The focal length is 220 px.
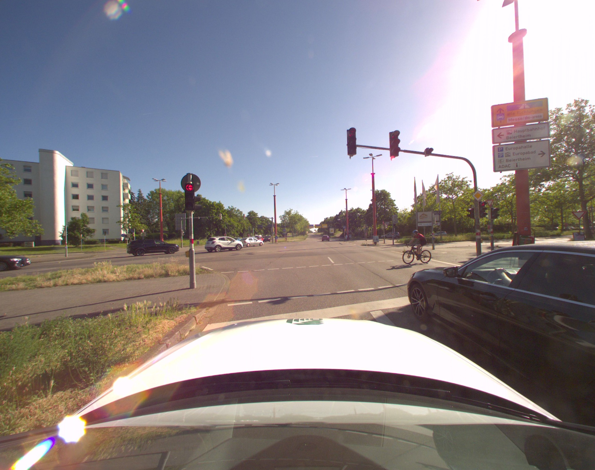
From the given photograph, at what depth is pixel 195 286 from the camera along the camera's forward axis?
22.4ft

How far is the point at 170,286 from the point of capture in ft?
23.6

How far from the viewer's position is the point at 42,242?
47121mm

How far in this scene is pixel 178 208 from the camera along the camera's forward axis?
252ft

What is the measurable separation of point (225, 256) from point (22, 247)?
5262 centimetres

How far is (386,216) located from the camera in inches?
2570

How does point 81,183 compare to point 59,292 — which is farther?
point 81,183

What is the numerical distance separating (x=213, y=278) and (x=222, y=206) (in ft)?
204

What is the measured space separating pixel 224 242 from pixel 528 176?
35942 millimetres

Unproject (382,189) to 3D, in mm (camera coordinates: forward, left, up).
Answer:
(66366, -24119, 12905)

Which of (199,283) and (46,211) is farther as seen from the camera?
(46,211)

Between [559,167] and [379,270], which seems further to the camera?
[559,167]

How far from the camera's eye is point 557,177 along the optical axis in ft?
72.9

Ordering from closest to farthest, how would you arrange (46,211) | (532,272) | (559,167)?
(532,272) < (559,167) < (46,211)

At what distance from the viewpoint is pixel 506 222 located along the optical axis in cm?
7485

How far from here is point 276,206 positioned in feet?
159

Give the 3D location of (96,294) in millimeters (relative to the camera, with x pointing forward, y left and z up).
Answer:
(6409, 5922, -1738)

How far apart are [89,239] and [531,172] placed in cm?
8350

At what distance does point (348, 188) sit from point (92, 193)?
6256 cm

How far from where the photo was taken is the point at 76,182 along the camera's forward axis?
52.9m

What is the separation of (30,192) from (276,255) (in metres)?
67.1

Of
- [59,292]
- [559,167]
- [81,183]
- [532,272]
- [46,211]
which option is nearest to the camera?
[532,272]

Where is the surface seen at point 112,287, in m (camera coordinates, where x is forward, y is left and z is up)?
(7.24, 6.15, -1.73)
